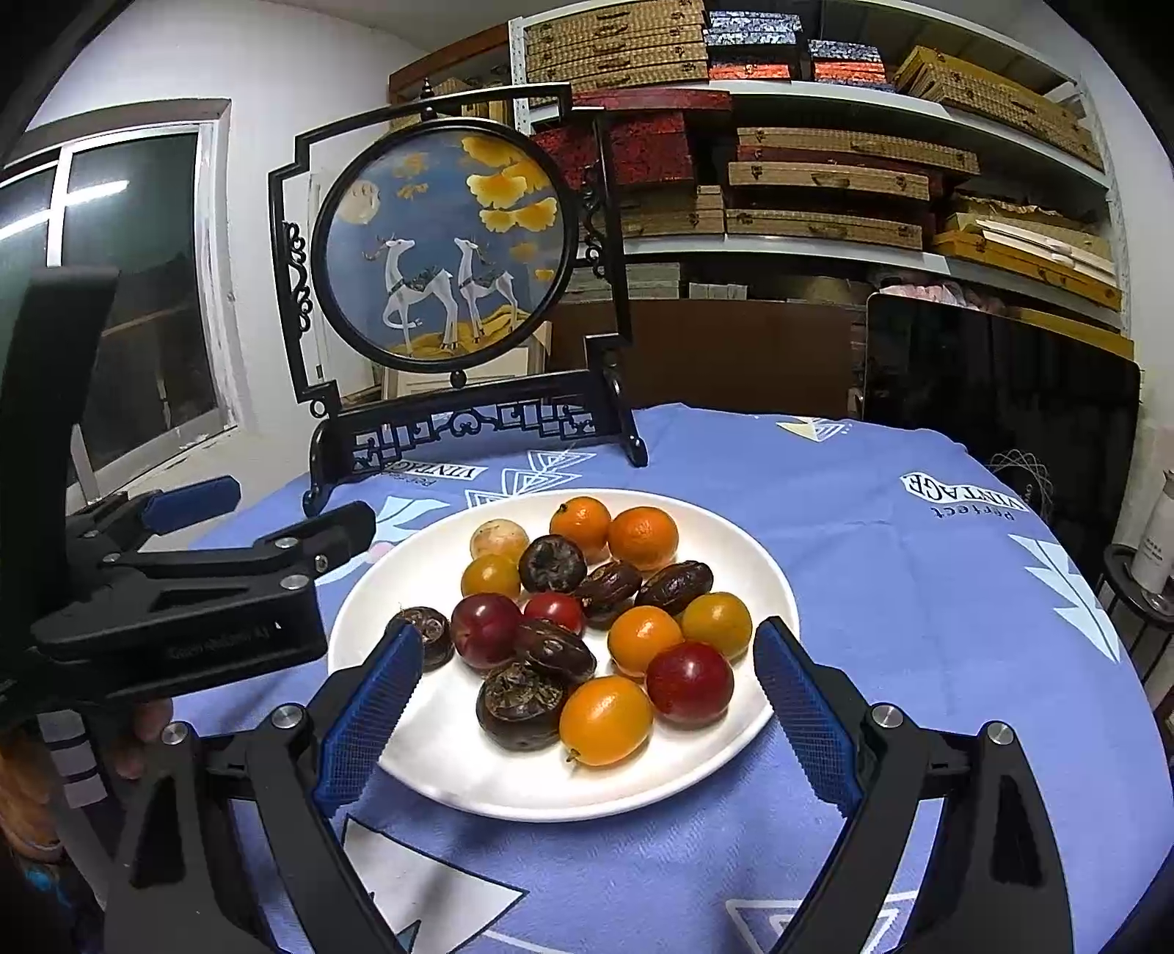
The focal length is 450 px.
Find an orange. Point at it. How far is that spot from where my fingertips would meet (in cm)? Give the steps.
Where the fingertips would meet: pixel (593, 624), depth ≈ 12.9 cm
Orange: pixel (642, 634), depth ≈ 20.4 cm
Forward = object depth − fingertip depth = 20.4 − 12.9 = 7.5 cm
Right of the fingertips ≈ 2.3 cm
Down from the fingertips ≈ 2.6 cm
Straight-line distance = √(forward² + right² + down²) = √(7.5² + 2.3² + 2.6²) = 8.3 cm
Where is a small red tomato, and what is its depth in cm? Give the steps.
Position in the image: (560, 607)
Opposite edges: (530, 599), (584, 619)
Span in the image = √((584 − 530)² + (619 − 599)²) = 58 px
True span ≈ 3.1 cm
Depth = focal length × true span ÷ span in the image = 450 × 3.1 ÷ 58 = 24.1 cm
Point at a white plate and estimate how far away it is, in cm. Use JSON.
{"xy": [438, 750], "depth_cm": 17.7}
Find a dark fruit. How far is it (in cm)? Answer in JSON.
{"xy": [486, 621], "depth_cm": 21.2}
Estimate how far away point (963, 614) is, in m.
0.208
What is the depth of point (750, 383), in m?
1.076
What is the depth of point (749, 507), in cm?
36.8
